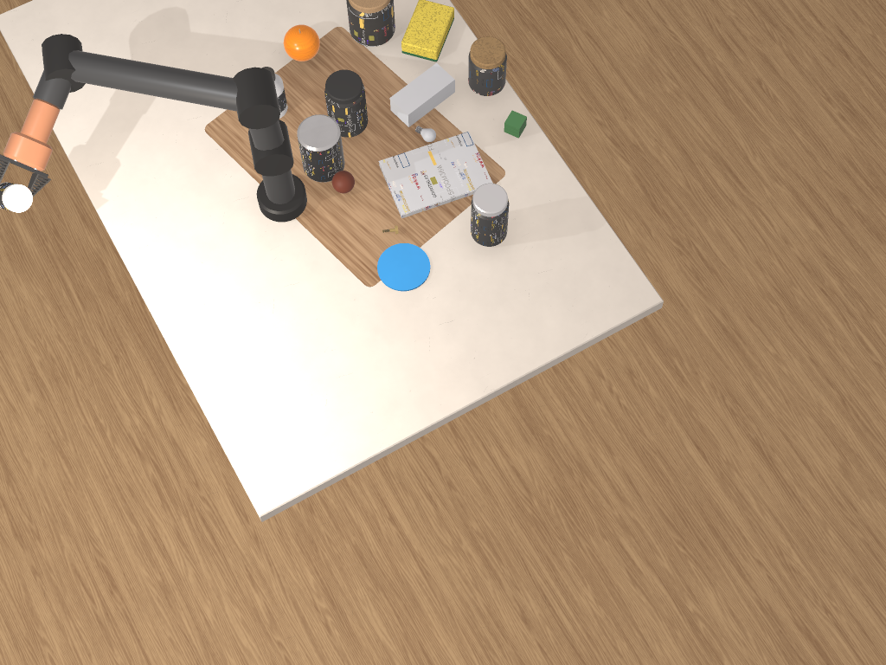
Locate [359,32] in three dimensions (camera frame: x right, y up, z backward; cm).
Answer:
(-15.3, 54.8, -254.5)

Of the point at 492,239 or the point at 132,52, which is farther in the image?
the point at 132,52

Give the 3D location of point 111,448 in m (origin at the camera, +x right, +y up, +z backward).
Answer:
(-0.761, -0.265, -3.194)

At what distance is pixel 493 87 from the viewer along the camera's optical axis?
2506 millimetres

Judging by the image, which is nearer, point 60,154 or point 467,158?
point 467,158

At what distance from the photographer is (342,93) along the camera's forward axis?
239.6 centimetres

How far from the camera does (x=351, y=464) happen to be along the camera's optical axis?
2.239 m

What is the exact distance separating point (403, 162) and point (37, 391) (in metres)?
1.260

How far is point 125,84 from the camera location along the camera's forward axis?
2208 mm

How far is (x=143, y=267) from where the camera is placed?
239.2 centimetres

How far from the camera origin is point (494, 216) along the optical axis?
2307mm

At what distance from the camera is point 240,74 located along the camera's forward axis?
214.0 centimetres

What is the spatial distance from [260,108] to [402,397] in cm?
52.2

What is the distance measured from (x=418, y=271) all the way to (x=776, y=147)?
1484mm

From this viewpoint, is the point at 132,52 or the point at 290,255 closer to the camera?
the point at 290,255

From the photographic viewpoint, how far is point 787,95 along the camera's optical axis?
3581 mm

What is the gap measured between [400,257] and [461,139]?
0.839 feet
